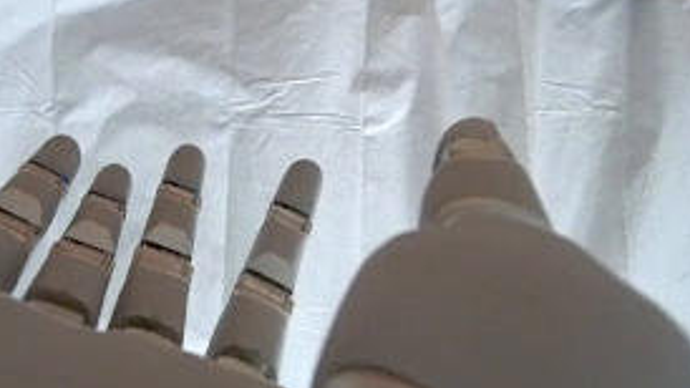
Pixel (472, 56) has a depth from the camera of 30.7 inches.
Pixel (567, 49) sits 32.5 inches from the camera.
The camera is separated from pixel (623, 243) by 33.4 inches.
Relative to the camera, pixel (686, 132) sits at a depth of 33.9 inches.
For pixel (678, 190) versus pixel (260, 210), closer to the camera is pixel (260, 210).
From the lens, pixel (1, 119) is about 23.6 inches away.
